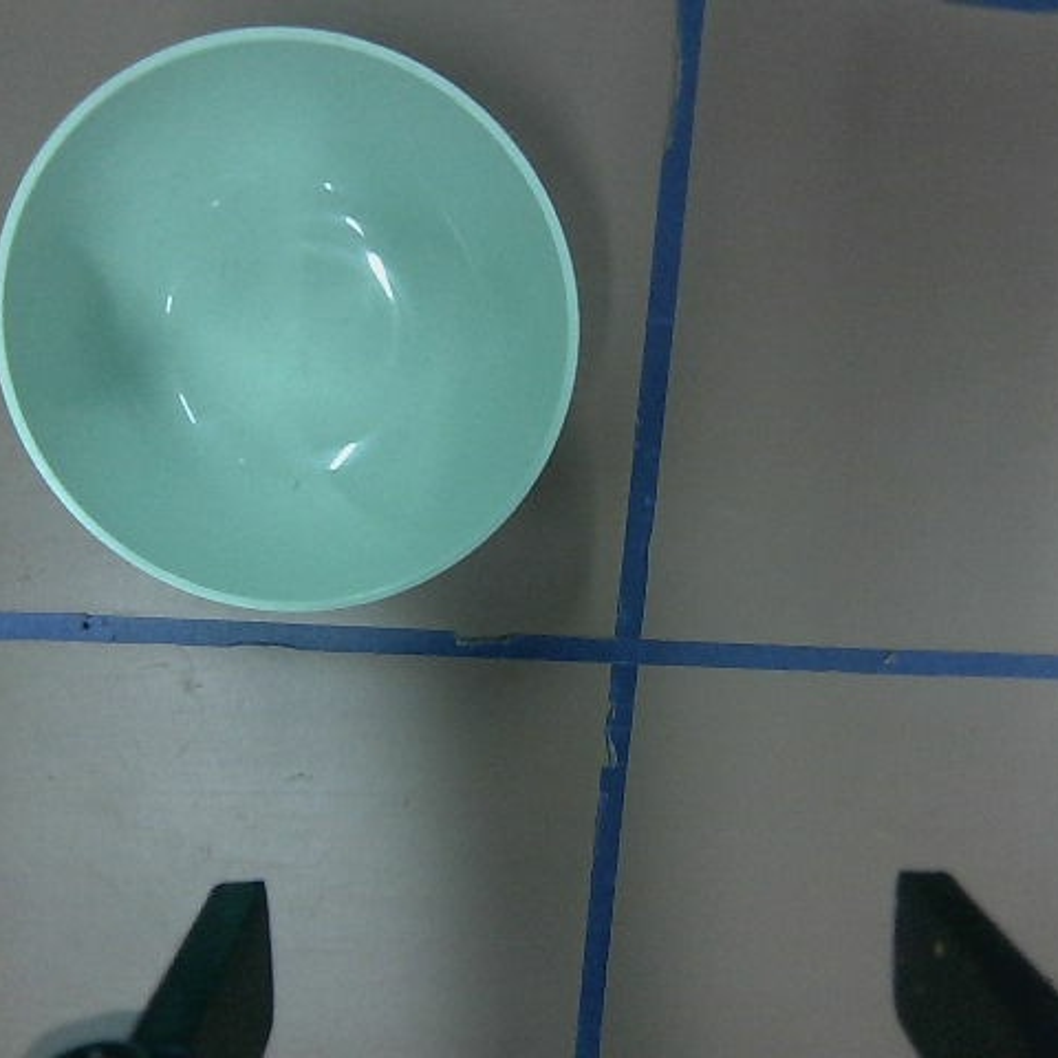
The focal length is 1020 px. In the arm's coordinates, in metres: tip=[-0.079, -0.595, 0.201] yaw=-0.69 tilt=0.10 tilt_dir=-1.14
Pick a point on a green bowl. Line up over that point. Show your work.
Green bowl: pixel (285, 292)
Where the gripper would land: (478, 598)
Offset right in the image: about -0.062 m
Offset up in the image: about 0.110 m
Image right, in the arm's axes = (cos(yaw), sin(yaw)) = (cos(-0.69), sin(-0.69)) = (0.771, -0.637)
Image up, in the arm's axes = (-sin(yaw), cos(yaw)) = (0.637, 0.771)
Move = offset right * image right + offset up * image up = -0.062 * (0.771, -0.637) + 0.110 * (0.637, 0.771) = (0.022, 0.124) m
Goal = tip + move = (-0.079, -0.595) + (0.022, 0.124) = (-0.057, -0.471) m
Length of the move = sqrt(0.022^2 + 0.124^2) = 0.126 m
Lined up already (within 0.02 m)? 0.126 >= 0.02, so no
